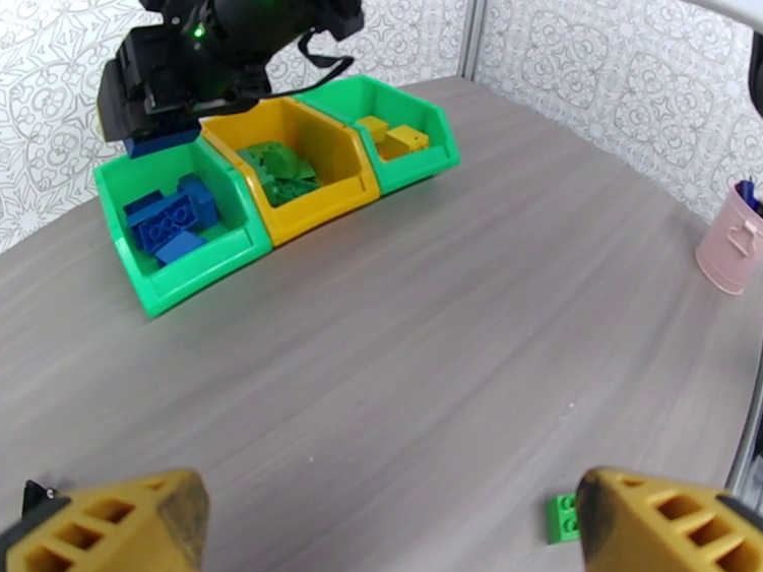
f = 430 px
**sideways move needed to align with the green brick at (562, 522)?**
Right: 11.0 cm

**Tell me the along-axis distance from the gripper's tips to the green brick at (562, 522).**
6.9 cm

